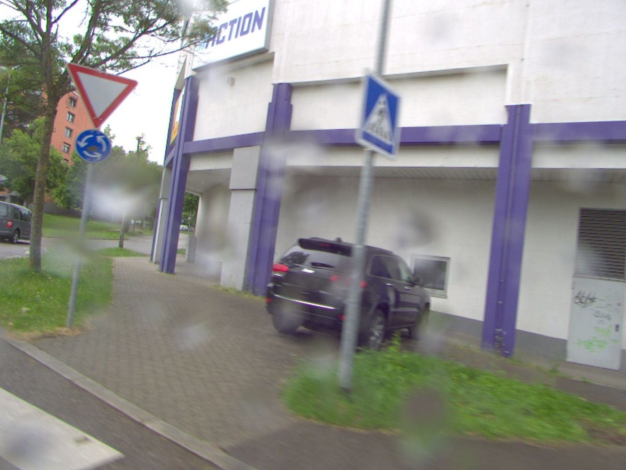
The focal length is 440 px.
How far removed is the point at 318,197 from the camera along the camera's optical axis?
49.4ft

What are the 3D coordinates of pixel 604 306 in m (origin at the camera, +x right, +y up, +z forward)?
(7.31, -1.70, 10.50)

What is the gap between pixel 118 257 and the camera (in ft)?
69.7

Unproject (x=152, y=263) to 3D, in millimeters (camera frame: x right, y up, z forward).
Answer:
(-7004, -1205, 19986)

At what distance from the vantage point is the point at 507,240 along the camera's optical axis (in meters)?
9.82

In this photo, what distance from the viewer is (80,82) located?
5939mm

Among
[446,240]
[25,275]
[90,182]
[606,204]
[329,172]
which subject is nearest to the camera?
[25,275]

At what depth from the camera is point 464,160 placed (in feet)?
35.7

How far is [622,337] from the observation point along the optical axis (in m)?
10.2

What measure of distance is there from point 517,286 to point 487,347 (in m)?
1.48

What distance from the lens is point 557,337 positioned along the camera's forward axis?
35.9 feet

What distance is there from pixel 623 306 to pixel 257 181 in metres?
10.5

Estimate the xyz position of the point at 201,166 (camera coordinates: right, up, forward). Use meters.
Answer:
(-3.97, 2.36, 16.33)

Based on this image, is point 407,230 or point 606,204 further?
point 407,230

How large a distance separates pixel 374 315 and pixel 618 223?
7828mm

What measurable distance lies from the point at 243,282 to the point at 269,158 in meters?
3.68

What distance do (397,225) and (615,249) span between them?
230 inches

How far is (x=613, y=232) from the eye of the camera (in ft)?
35.0

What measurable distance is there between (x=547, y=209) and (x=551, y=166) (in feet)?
6.35

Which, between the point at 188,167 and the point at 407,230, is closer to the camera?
the point at 407,230

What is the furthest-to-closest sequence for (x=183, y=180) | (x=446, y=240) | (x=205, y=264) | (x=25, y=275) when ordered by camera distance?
(x=205, y=264)
(x=183, y=180)
(x=446, y=240)
(x=25, y=275)

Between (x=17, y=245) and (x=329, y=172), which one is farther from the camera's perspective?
(x=17, y=245)

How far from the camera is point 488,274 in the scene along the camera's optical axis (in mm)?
12003
